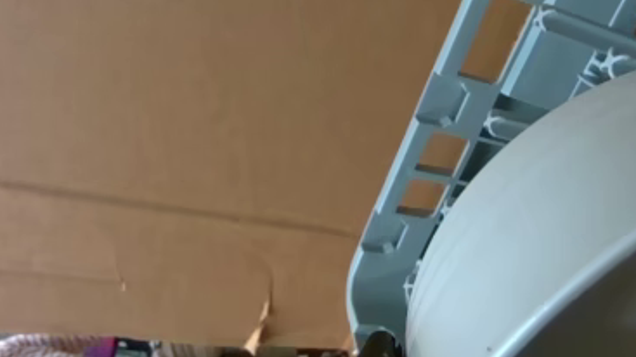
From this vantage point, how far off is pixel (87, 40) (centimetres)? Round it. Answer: 37 cm
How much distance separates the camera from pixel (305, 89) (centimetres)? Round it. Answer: 41 cm
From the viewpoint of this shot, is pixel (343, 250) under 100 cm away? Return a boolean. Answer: true
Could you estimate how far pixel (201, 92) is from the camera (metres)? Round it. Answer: 0.40 m
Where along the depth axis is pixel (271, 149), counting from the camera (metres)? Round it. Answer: 0.44 m
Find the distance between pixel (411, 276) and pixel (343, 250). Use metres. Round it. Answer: 0.15 m
